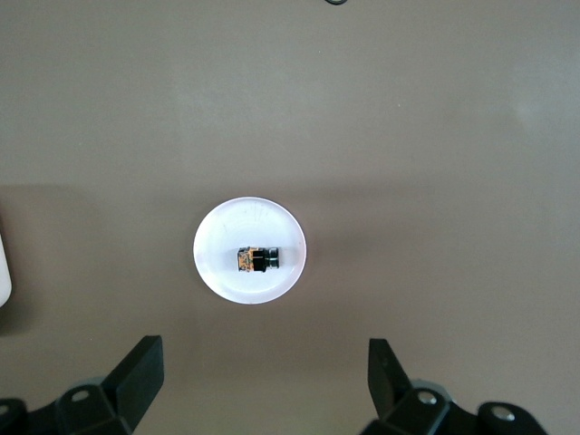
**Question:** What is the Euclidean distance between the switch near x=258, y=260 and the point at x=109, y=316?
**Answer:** About 290 millimeters

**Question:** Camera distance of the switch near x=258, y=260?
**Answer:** About 569 millimeters

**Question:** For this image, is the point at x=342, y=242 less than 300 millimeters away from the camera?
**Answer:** No

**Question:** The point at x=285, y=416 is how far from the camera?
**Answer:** About 670 millimeters

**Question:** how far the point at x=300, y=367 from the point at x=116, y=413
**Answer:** About 583 millimeters

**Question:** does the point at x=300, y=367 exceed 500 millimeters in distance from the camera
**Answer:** Yes

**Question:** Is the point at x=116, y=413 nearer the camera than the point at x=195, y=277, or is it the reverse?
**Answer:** The point at x=116, y=413

